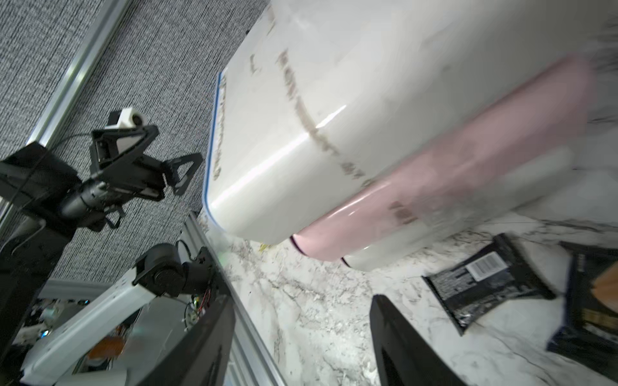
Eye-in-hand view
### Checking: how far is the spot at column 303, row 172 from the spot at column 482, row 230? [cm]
Approx. 22.7 cm

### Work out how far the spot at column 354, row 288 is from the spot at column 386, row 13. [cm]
Approx. 28.1 cm

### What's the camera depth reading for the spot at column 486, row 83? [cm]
Approx. 8.7 cm

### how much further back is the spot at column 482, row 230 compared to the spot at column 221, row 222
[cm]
Approx. 9.3 cm

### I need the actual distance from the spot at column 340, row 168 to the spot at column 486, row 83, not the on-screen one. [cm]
Approx. 6.7 cm

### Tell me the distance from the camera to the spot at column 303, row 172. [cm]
Approx. 11.1 cm

